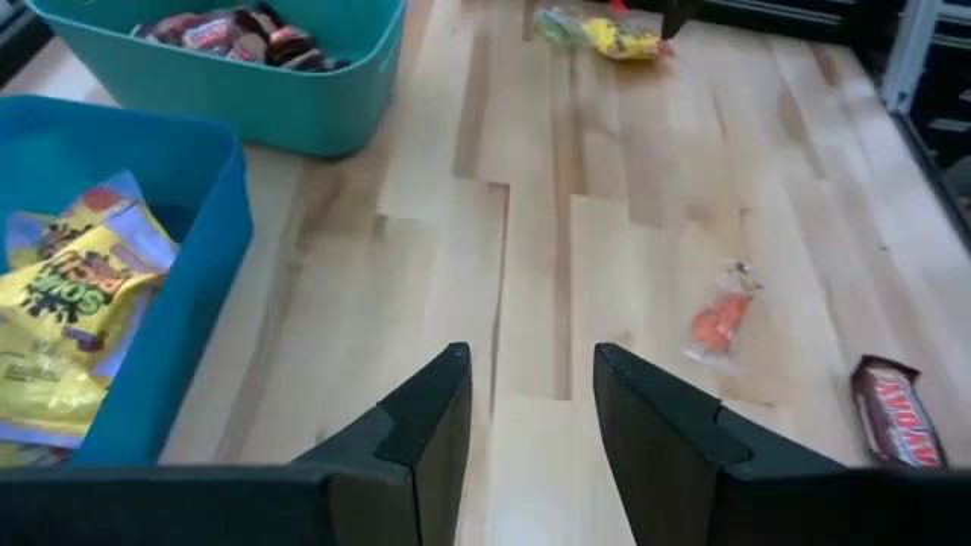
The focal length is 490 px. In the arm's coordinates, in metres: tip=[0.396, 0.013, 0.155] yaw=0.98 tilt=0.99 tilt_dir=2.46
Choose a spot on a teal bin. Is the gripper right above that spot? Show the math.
Teal bin: pixel (301, 112)
Spot straight below the gripper: (469, 508)
Offset right in the picture ~ -0.113 m
Offset up in the picture ~ 0.206 m
Picture right, in the arm's axes = (cos(yaw), sin(yaw)) = (cos(0.98), sin(0.98)) = (0.557, 0.830)
Picture up, in the arm's axes = (-sin(yaw), cos(yaw)) = (-0.830, 0.557)
Move = offset right * picture right + offset up * picture up = -0.113 * (0.557, 0.830) + 0.206 * (-0.830, 0.557) = (-0.234, 0.021) m
Target = tip + move = (0.396, 0.013) + (-0.234, 0.021) = (0.162, 0.034) m
Length of the move = sqrt((-0.234)**2 + 0.021**2) = 0.235 m
Lined up (within 0.02 m)? 0.235 >= 0.02, so no
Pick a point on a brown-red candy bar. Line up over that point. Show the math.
Brown-red candy bar: pixel (901, 434)
Spot straight below the gripper: (469, 508)
Offset right in the picture ~ 0.229 m
Offset up in the picture ~ 0.037 m
Picture right, in the arm's axes = (cos(yaw), sin(yaw)) = (cos(0.98), sin(0.98)) = (0.557, 0.830)
Picture up, in the arm's axes = (-sin(yaw), cos(yaw)) = (-0.830, 0.557)
Move = offset right * picture right + offset up * picture up = 0.229 * (0.557, 0.830) + 0.037 * (-0.830, 0.557) = (0.097, 0.211) m
Target = tip + move = (0.396, 0.013) + (0.097, 0.211) = (0.493, 0.224) m
Length of the move = sqrt(0.097**2 + 0.211**2) = 0.232 m
Lined up already (within 0.02 m)? 0.232 >= 0.02, so no
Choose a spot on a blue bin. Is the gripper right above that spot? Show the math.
Blue bin: pixel (72, 143)
Spot straight below the gripper: (469, 508)
Offset right in the picture ~ -0.229 m
Offset up in the picture ~ 0.169 m
Picture right, in the arm's axes = (cos(yaw), sin(yaw)) = (cos(0.98), sin(0.98)) = (0.557, 0.830)
Picture up, in the arm's axes = (-sin(yaw), cos(yaw)) = (-0.830, 0.557)
Move = offset right * picture right + offset up * picture up = -0.229 * (0.557, 0.830) + 0.169 * (-0.830, 0.557) = (-0.268, -0.096) m
Target = tip + move = (0.396, 0.013) + (-0.268, -0.096) = (0.128, -0.083) m
Length of the move = sqrt((-0.268)**2 + (-0.096)**2) = 0.285 m
Lined up (within 0.02 m)? 0.285 >= 0.02, so no
